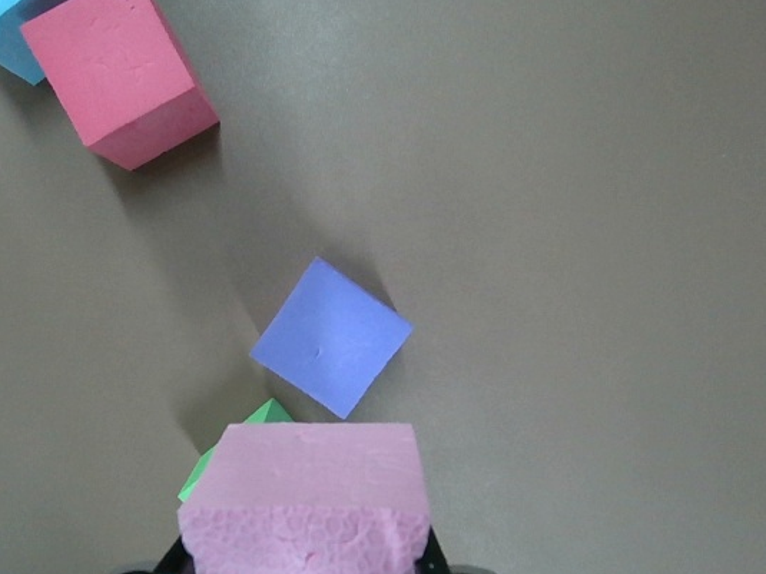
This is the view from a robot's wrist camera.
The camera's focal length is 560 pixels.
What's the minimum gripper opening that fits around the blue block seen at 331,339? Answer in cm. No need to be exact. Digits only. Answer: 6
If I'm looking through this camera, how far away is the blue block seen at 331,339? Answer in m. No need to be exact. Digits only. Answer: 0.28
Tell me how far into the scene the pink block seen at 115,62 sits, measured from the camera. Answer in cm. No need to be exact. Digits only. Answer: 25
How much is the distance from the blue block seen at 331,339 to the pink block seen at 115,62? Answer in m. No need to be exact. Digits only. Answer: 0.16
